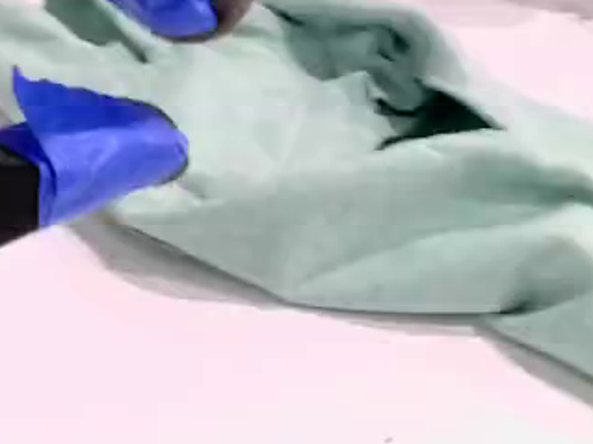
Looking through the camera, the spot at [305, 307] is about 23.0 cm away.
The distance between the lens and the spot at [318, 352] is 21.8 cm.
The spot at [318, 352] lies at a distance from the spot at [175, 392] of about 4.0 cm.
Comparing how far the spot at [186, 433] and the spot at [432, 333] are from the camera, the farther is the spot at [432, 333].
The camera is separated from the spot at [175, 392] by 20.3 cm.
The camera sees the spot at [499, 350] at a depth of 22.5 cm.
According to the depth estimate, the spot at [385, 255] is 22.7 cm from the camera.
